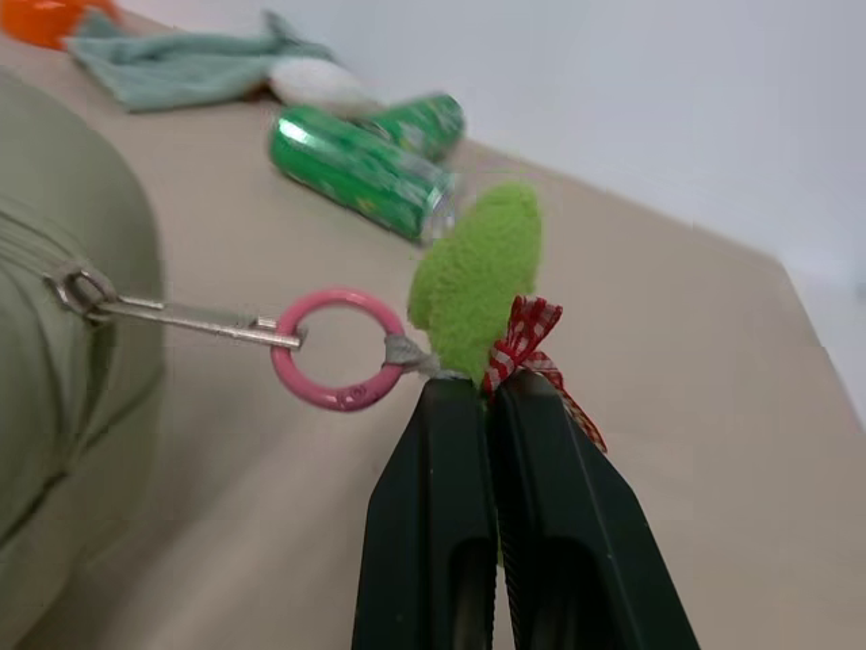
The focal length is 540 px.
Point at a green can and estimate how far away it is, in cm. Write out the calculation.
Location: (361, 172)
Opposite edges: (347, 206), (380, 140)
Apparent size = sqrt((380 - 347)^2 + (206 - 140)^2) = 74 px
Real size ≈ 5.4 cm
Distance = focal length * real size / apparent size = 540 * 5.4 / 74 = 39.4 cm
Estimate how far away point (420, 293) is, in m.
0.105
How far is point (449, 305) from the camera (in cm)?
9.5
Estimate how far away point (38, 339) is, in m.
0.097
